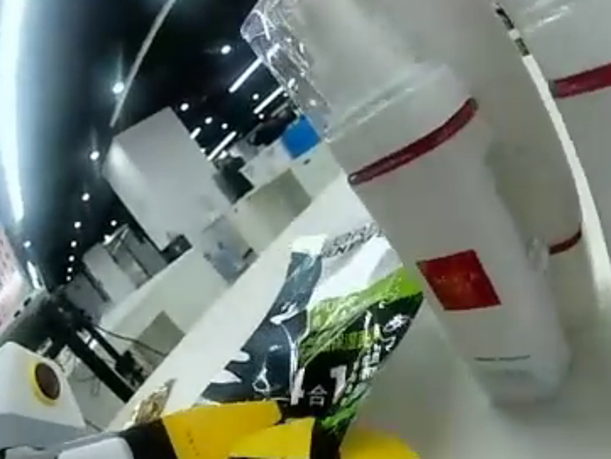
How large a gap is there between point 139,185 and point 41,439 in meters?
4.861

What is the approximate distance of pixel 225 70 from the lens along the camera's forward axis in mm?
5000

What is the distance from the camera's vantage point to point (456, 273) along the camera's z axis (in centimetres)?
6.9

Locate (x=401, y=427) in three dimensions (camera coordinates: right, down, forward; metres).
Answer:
(0.035, 0.071, 0.112)

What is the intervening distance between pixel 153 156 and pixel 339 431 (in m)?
5.029

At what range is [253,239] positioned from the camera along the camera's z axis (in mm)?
3631

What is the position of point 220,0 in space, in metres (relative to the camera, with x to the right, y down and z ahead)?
(-0.966, -2.580, 3.345)

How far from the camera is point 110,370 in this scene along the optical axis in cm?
61.1

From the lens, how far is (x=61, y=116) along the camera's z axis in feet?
10.036

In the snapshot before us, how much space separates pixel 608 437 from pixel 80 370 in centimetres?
180.6

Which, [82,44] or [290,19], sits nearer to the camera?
[290,19]

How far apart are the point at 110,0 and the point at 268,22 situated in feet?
10.724

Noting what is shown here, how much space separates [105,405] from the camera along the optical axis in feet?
4.383

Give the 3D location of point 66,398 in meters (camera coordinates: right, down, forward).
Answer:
(-0.141, 0.093, 0.156)

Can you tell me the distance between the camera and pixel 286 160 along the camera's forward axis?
10.205 feet

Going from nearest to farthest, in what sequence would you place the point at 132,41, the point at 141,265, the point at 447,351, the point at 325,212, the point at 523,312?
the point at 523,312 → the point at 447,351 → the point at 325,212 → the point at 132,41 → the point at 141,265

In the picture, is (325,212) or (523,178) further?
(325,212)

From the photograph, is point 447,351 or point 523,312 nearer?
point 523,312

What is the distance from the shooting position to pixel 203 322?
0.410 m

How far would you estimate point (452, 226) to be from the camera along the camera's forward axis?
6.4 cm

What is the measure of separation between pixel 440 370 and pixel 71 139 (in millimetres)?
4683

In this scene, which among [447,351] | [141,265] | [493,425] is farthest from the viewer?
[141,265]

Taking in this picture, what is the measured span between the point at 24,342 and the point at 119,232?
5255mm
